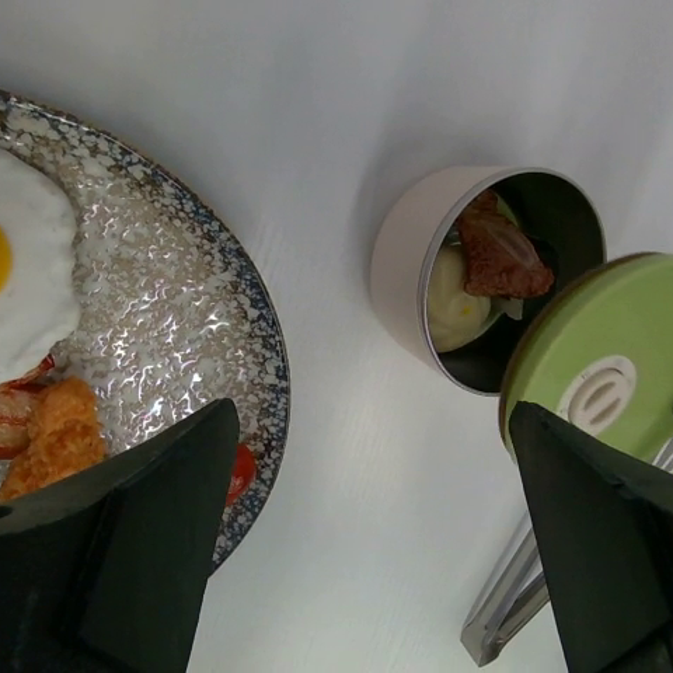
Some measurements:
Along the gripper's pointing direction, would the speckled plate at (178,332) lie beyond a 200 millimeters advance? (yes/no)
No.

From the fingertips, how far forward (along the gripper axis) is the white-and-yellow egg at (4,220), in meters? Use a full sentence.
The forward offset of the white-and-yellow egg at (4,220) from the gripper's fingertips along the gripper's pointing direction is 0.08 meters.

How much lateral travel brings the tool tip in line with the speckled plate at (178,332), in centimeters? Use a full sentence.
The lateral move that lines the hand up with the speckled plate at (178,332) is 10 centimeters left.

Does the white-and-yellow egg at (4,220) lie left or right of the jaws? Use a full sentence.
To bring the tool in line with the white-and-yellow egg at (4,220), nudge it left.

